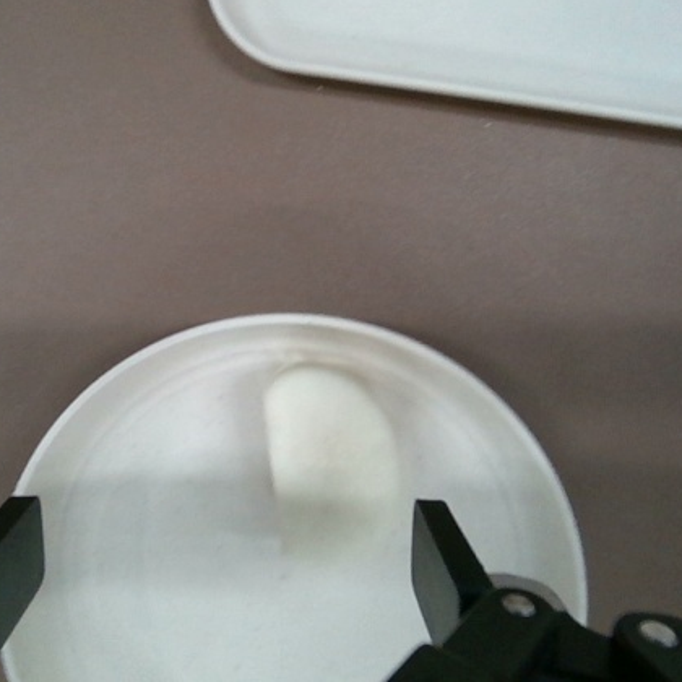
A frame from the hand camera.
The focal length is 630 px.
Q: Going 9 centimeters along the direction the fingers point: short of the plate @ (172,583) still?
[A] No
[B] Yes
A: A
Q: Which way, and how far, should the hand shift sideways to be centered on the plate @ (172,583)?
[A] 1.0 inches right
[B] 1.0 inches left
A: B
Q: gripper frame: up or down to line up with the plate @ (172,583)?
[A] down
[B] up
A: A
